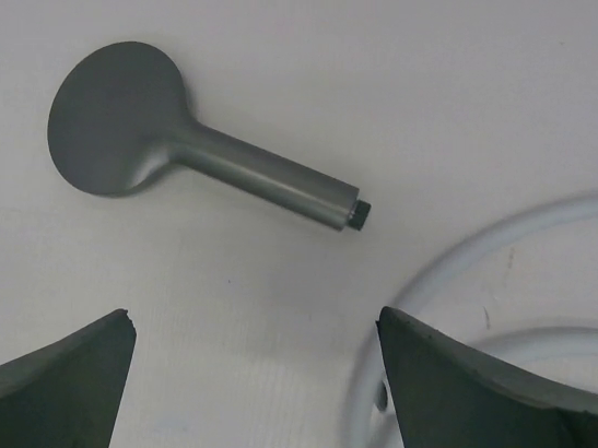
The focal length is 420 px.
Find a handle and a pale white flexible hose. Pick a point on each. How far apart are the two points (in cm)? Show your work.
Handle: at (267, 175), depth ≈ 28.9 cm
Pale white flexible hose: at (578, 208), depth ≈ 28.9 cm
Offset across the image ≈ 22.0 cm
Depth offset = 28.9 - 28.9 = 0.0 cm
Straight-line distance = √(offset across the image² + depth offset²) = √(22.0² + 0.0²) = 22.0 cm
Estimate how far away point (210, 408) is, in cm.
31.6
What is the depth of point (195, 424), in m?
0.32
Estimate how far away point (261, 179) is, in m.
0.29
